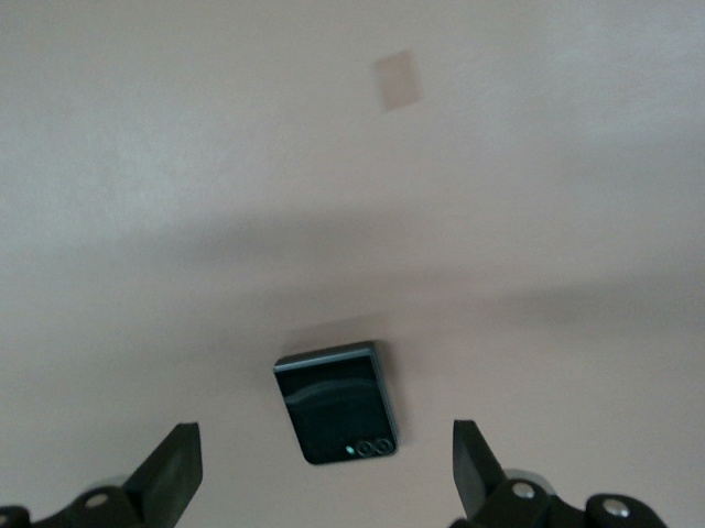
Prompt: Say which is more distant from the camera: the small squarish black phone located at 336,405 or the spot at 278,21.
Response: The small squarish black phone located at 336,405

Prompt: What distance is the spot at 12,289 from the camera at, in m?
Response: Around 0.324 metres

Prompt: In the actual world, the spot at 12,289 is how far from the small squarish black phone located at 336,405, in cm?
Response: Around 26.3 centimetres

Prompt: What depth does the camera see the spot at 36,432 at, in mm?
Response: Around 357 millimetres

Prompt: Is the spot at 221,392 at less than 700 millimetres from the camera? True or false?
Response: True

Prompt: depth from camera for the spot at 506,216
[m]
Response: Around 0.260 metres

